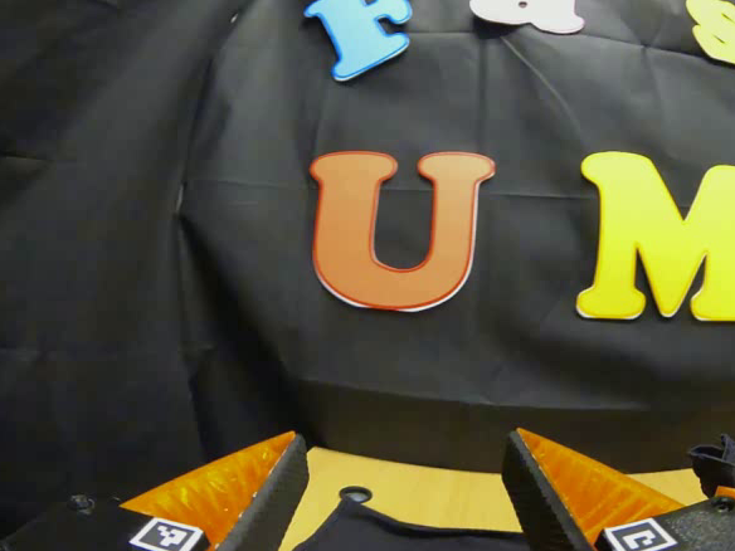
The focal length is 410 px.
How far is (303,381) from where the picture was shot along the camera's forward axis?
0.760m

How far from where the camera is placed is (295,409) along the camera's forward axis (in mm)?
781

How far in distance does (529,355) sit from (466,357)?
11.3 cm

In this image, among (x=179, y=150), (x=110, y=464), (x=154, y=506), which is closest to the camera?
(x=154, y=506)

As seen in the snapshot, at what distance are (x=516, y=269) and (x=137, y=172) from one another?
74.1 centimetres

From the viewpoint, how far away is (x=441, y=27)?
71.6cm

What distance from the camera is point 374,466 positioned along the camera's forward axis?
724 mm

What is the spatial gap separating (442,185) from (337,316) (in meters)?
0.334

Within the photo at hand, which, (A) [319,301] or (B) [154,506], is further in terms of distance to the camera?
(A) [319,301]

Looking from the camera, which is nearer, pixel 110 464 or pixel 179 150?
pixel 110 464

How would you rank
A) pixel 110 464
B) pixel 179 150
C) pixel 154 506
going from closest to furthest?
pixel 154 506
pixel 110 464
pixel 179 150

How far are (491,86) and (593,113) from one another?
20.9 centimetres

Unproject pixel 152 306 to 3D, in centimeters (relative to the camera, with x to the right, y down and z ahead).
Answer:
(-42.2, 6.6, 70.8)

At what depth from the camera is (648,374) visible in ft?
1.909

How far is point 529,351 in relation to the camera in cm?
65.4

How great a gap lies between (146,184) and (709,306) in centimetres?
109.9

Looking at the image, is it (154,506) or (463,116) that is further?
(463,116)

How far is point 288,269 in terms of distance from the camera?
76.8 centimetres

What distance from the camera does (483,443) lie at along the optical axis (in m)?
0.678

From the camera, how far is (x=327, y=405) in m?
0.756

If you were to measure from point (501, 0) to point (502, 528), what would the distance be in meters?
1.179

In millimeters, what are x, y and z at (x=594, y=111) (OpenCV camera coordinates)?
(421, -360, 617)

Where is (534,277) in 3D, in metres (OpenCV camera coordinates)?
(0.286, 0.003, 0.651)
